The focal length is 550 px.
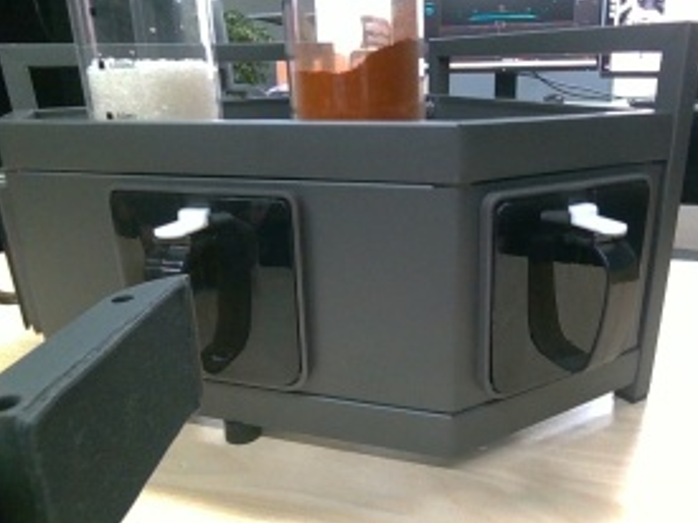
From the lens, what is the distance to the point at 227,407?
222mm

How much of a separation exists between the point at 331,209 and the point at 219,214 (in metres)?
0.040

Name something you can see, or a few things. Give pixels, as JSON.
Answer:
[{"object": "similar handle", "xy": [582, 272]}]

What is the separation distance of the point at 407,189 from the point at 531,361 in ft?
0.251

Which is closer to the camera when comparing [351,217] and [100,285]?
[351,217]

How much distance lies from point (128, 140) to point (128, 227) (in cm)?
3.2

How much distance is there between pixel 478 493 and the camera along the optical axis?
191 millimetres

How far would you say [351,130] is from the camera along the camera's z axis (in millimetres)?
169

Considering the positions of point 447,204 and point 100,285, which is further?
point 100,285

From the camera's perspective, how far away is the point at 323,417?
0.201 metres

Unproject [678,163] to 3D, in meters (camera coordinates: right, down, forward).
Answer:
(0.119, -0.035, 0.185)

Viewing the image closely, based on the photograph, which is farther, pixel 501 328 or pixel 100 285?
pixel 100 285

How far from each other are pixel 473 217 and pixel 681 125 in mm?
90

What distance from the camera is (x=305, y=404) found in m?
0.203

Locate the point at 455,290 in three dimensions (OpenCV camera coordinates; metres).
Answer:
(0.033, 0.009, 0.165)

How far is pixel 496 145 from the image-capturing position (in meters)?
0.158

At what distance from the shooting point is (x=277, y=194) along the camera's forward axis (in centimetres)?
18.3

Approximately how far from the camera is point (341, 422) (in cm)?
19.8
